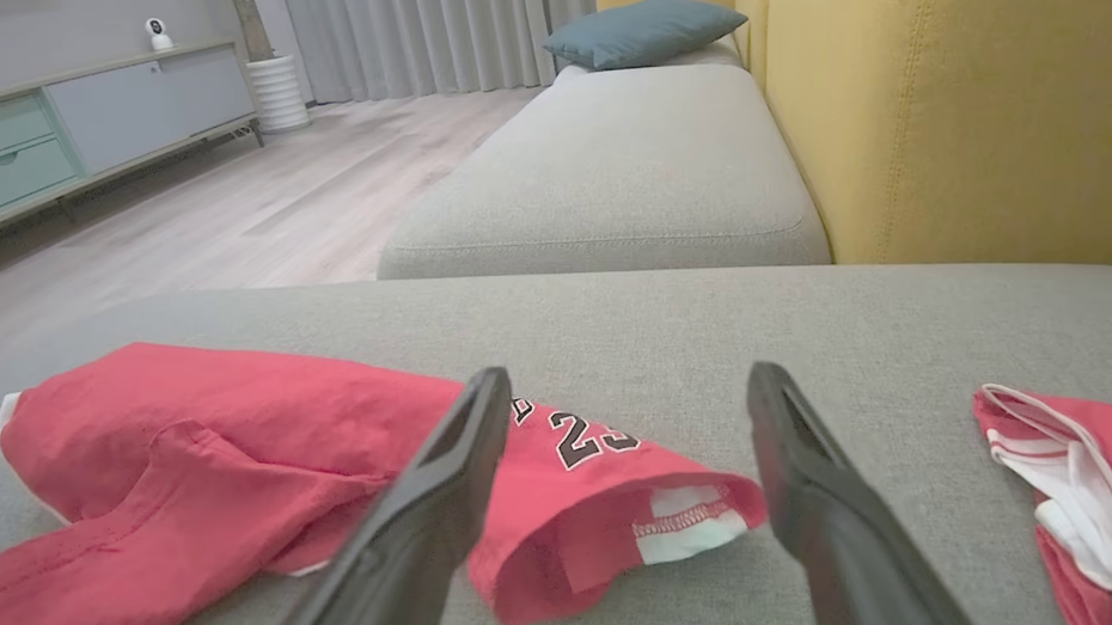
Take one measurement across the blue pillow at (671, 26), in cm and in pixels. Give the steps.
Physical size ≈ 53.5 cm
Edges: (556, 55), (734, 11)
Apparent size = √((734 - 556)² + (55 - 11)²) = 183 px
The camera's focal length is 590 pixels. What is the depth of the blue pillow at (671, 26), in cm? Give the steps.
Distance from the camera = focal length · physical size / apparent size = 590 · 53.5 / 183 = 172.5 cm
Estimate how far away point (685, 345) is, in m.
0.382
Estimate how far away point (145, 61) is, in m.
2.258
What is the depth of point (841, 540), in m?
0.073
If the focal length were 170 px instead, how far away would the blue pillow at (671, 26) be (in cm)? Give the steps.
Distance from the camera = focal length · physical size / apparent size = 170 · 53.5 / 183 = 49.7 cm
